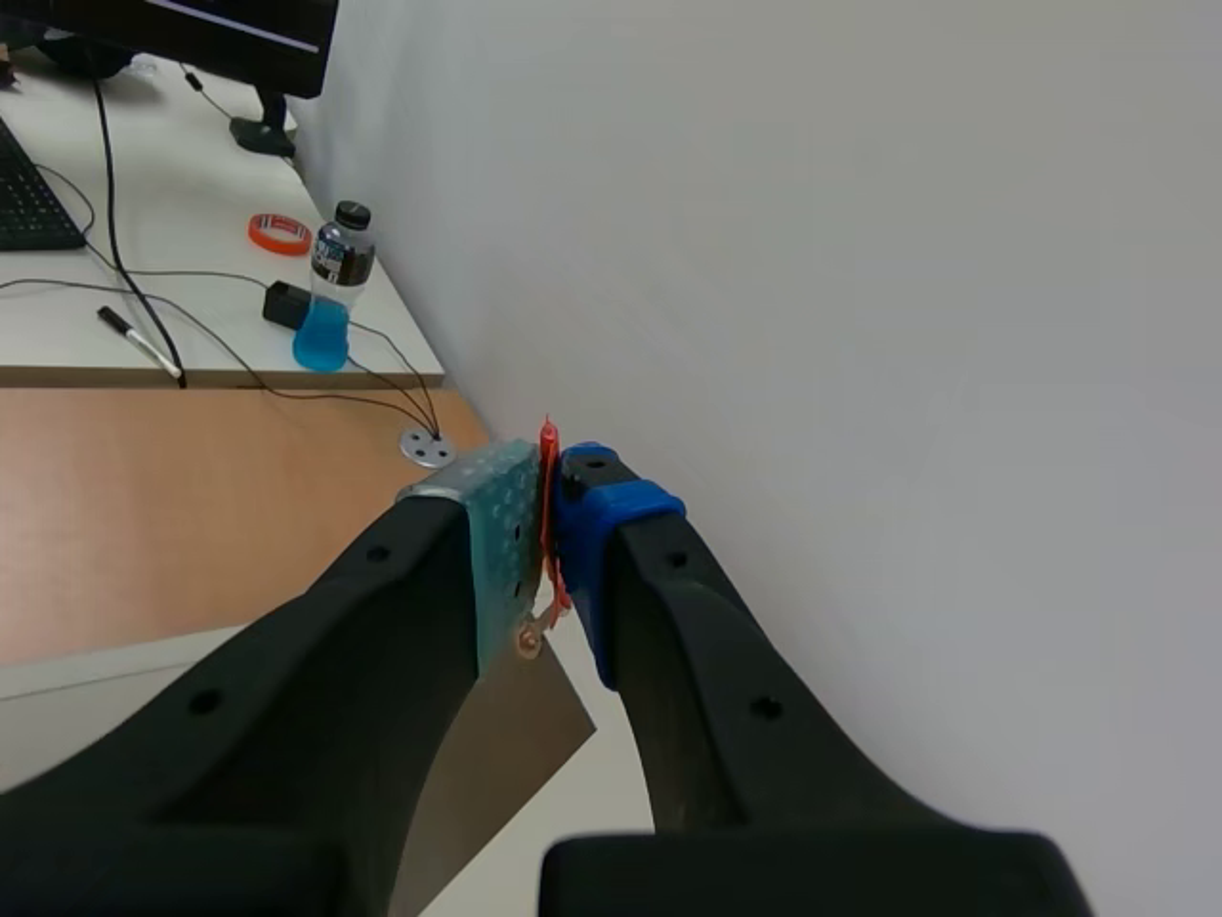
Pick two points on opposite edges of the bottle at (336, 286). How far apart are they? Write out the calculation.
Real span ≈ 6.0 cm
Endpoints: (311, 280), (359, 292)
Apparent span = √((359 - 311)² + (292 - 280)²) = 49 px
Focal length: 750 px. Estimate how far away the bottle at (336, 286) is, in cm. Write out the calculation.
Depth = focal length × real span / apparent span = 750 × 6.0 / 49 = 91.8 cm
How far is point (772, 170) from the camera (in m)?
0.659
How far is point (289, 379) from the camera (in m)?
0.954
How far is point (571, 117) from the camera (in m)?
0.857
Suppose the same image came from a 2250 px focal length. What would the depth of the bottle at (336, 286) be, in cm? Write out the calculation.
Depth = focal length × real span / apparent span = 2250 × 6.0 / 49 = 275.5 cm
